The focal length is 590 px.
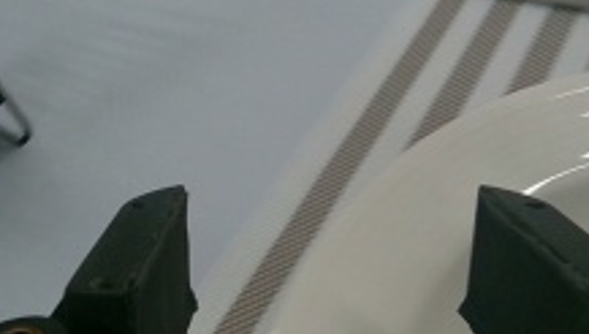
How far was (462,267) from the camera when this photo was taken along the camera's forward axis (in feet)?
0.567

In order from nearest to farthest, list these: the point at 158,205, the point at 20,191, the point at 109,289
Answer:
1. the point at 109,289
2. the point at 158,205
3. the point at 20,191

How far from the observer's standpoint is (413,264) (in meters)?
0.173

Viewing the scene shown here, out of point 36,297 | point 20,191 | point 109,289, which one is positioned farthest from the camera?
point 20,191

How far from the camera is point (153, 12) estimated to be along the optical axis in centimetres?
31.6

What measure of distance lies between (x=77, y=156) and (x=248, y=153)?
80 mm

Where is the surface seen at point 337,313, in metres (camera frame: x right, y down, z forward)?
(0.012, 0.041, 0.164)

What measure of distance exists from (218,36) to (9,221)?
0.128 m

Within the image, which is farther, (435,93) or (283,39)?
(283,39)

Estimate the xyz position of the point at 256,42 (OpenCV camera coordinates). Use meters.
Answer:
(-0.018, -0.058, 0.279)

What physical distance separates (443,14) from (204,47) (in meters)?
0.111

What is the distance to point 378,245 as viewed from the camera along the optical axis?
0.175 m

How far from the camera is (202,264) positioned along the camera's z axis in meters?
0.206

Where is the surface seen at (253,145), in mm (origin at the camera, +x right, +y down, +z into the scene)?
(-16, -9, 237)

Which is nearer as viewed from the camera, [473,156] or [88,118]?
[473,156]

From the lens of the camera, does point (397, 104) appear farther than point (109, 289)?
Yes

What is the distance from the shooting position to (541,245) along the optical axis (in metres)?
0.079

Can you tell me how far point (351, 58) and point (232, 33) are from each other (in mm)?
65

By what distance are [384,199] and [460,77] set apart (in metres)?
0.079

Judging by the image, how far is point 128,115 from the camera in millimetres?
267

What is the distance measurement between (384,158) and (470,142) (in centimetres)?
3.7

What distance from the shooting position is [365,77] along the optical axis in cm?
24.8

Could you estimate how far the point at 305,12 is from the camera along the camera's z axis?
28.5cm
